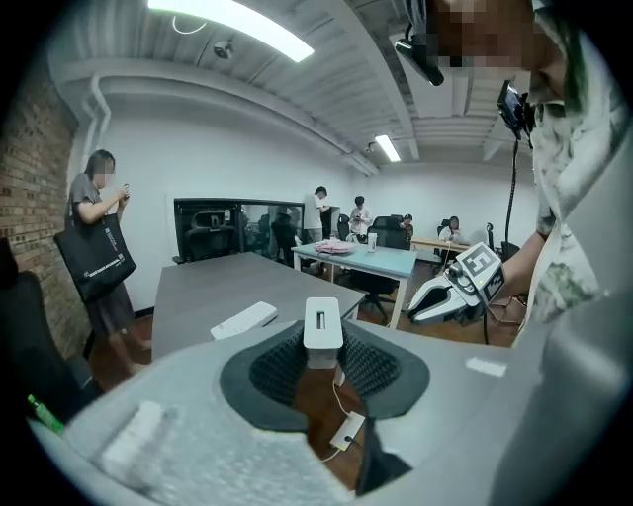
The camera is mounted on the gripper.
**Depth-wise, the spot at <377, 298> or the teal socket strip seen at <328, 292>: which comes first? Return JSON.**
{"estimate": null}

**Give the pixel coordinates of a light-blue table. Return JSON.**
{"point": [370, 262]}

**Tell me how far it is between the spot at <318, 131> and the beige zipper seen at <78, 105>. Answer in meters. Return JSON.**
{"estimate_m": null}

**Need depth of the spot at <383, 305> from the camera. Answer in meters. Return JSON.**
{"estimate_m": 1.76}

